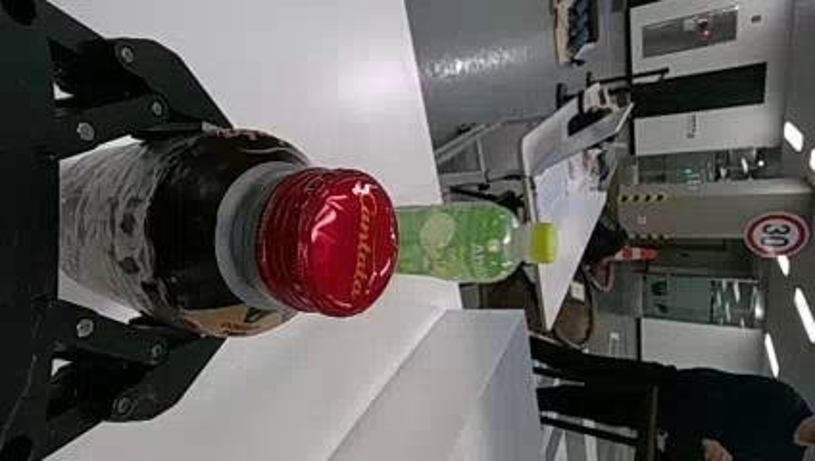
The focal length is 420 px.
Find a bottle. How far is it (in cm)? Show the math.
Position in the image: (466, 241)
Opposite edges: (477, 202), (477, 281)
Size in the image = 281 − 202 = 79 px
Real size ≈ 6.0 cm
Depth = focal length × real size / size in the image = 420 × 6.0 / 79 = 31.9 cm
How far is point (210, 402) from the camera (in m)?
0.23
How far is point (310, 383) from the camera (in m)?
0.30
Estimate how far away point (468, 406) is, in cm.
33.1
